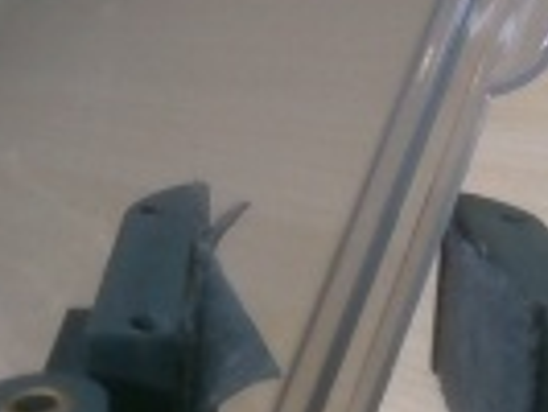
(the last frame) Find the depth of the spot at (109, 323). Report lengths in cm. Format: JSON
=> {"result_cm": 7.6}
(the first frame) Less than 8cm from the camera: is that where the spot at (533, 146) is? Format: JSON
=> {"result": false}
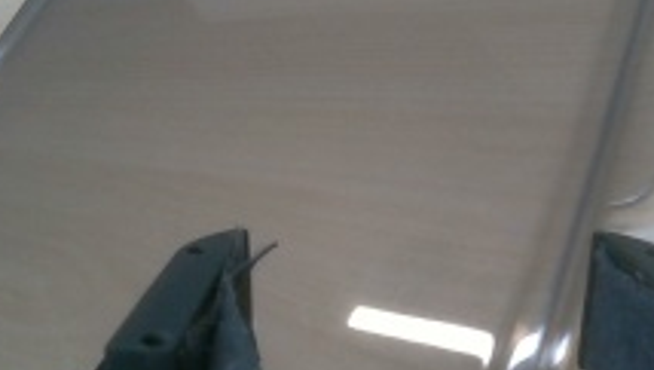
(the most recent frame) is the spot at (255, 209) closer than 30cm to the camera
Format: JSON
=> {"result": true}
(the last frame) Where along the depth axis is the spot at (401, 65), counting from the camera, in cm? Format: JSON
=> {"result_cm": 19.1}
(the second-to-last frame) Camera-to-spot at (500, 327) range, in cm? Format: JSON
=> {"result_cm": 8.6}
